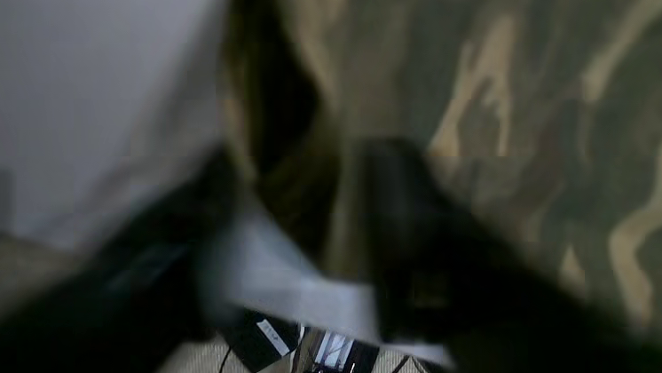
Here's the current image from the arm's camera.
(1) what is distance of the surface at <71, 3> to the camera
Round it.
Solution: 0.12 m
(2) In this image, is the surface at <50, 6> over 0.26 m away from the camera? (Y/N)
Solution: N
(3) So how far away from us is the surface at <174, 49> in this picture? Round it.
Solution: 0.12 m
